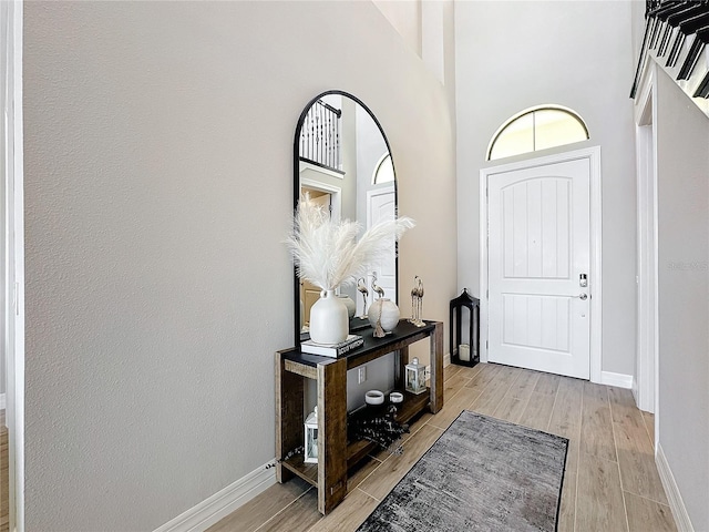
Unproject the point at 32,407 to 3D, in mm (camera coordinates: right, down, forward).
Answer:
(-962, 422, 1006)

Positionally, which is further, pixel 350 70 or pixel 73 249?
pixel 350 70

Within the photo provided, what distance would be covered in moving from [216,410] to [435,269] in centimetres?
244

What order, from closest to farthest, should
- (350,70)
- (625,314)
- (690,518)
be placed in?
1. (690,518)
2. (350,70)
3. (625,314)

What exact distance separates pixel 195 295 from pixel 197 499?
0.87 m

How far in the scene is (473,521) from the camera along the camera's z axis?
146 centimetres

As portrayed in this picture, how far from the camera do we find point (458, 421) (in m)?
2.35

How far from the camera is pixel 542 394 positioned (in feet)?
9.30

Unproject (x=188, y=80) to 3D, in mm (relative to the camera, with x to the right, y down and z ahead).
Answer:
(-694, -778, 1410)

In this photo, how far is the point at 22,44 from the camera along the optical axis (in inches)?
39.8

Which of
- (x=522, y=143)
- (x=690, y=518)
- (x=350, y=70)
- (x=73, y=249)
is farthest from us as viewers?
(x=522, y=143)

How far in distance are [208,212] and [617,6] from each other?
3912 millimetres

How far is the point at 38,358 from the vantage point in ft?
3.35

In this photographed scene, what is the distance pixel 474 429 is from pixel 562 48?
140 inches

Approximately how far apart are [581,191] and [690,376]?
2258 millimetres

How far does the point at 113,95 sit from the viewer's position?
119cm

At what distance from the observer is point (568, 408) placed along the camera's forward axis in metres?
2.56

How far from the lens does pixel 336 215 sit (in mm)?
2113

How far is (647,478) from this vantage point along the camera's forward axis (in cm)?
174

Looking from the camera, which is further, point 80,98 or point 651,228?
point 651,228

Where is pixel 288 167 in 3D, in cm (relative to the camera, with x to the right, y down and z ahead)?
(-36, -53, 181)

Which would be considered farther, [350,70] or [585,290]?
[585,290]

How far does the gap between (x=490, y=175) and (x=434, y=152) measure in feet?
2.31
